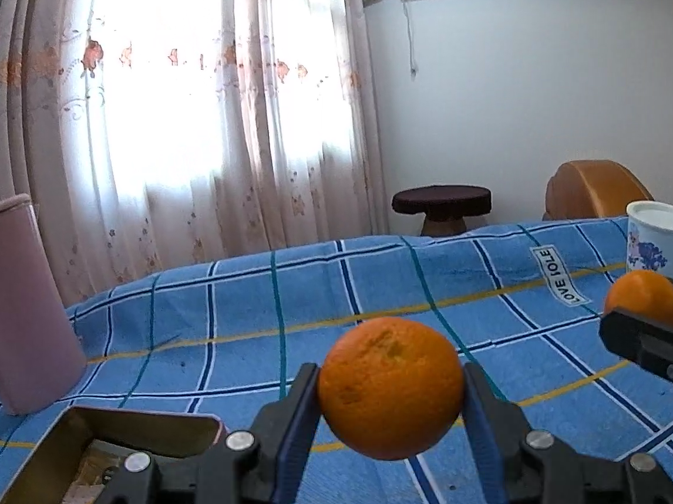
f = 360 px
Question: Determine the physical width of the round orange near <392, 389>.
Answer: Approx. 1.7 in

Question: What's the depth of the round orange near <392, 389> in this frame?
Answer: Approx. 3.7 in

